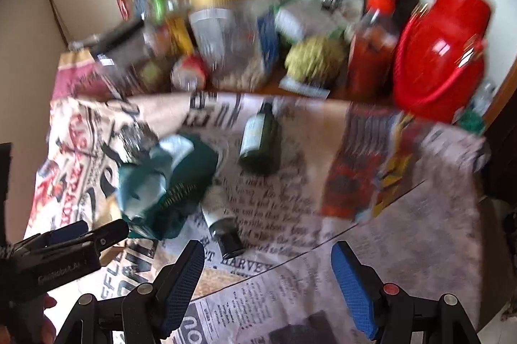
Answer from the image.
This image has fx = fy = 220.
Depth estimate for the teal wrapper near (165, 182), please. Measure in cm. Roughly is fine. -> 18 cm
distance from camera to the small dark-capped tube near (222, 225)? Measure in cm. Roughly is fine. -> 19 cm
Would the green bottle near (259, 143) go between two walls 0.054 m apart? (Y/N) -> Y
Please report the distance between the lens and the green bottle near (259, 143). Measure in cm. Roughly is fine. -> 20 cm
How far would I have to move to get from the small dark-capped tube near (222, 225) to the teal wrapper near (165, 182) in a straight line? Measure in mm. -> 63 mm
